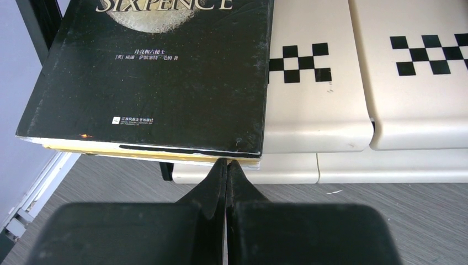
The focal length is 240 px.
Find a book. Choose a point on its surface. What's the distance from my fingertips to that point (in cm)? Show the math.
Where the fingertips would meet: at (226, 164), depth ≈ 14.9 cm
Book: at (150, 91), depth ≈ 14.7 cm
Ahead = object depth - fingertip depth = 14.7 - 14.9 = -0.2 cm
Right of the fingertips ≈ -4.7 cm
Down from the fingertips ≈ -4.5 cm
Distance = √(ahead² + right² + down²) = √((-0.2)² + (-4.7)² + (-4.5)²) = 6.5 cm
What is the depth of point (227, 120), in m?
0.14
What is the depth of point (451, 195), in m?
0.35
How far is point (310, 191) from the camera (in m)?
0.38
